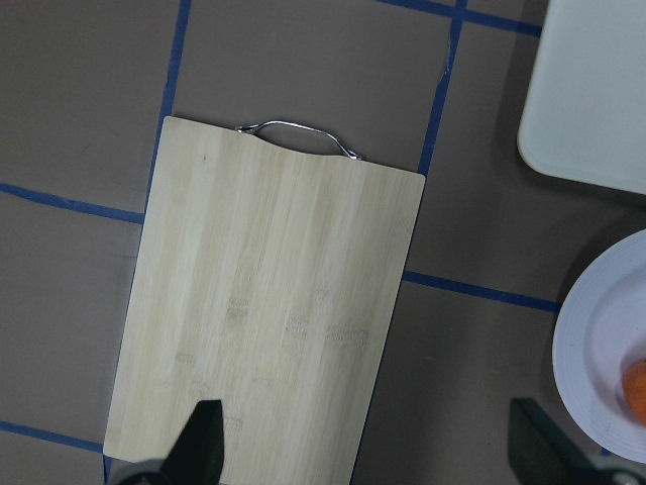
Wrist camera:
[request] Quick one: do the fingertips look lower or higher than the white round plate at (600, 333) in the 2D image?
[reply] Lower
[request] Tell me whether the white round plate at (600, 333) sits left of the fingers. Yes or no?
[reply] No
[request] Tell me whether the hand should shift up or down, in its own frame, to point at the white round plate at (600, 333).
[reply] down
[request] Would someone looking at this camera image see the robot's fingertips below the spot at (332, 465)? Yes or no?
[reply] No
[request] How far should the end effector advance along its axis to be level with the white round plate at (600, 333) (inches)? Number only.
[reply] 10.5
